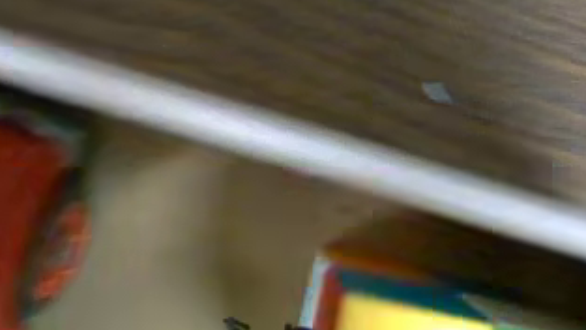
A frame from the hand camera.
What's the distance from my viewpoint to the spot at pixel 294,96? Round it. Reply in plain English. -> Depth: 15 cm.
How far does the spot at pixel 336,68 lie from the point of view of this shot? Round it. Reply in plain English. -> 15 cm.
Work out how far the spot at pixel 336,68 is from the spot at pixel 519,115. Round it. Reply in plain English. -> 5 cm or so.
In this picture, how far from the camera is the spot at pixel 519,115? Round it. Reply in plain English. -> I'd estimate 15 cm.
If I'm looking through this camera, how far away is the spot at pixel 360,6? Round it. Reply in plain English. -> Maybe 15 cm.
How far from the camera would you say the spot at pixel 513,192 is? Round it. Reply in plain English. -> Roughly 15 cm.
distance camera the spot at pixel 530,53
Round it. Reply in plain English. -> It's about 15 cm away.
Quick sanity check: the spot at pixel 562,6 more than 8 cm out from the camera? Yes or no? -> Yes.
